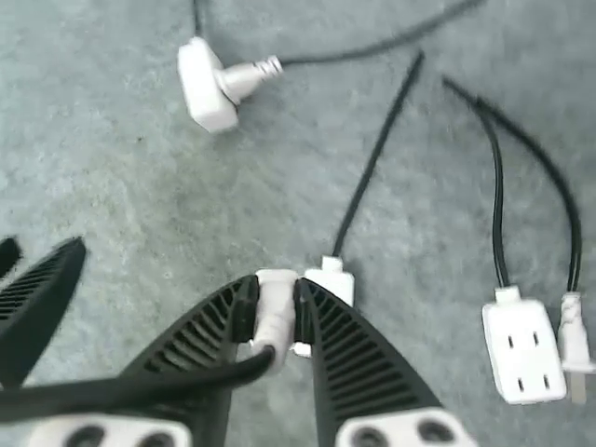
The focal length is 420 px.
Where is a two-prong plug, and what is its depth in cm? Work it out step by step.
Location: (275, 321)
Edge pixels: (256, 317), (295, 321)
Apparent size = √((295 − 256)² + (321 − 317)²) = 39 px
Real size ≈ 1.1 cm
Depth = focal length × real size / apparent size = 420 × 1.1 / 39 = 11.8 cm
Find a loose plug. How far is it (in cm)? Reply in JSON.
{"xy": [573, 326], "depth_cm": 21.2}
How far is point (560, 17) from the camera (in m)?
0.237
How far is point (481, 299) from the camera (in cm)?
23.3
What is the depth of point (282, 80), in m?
0.270
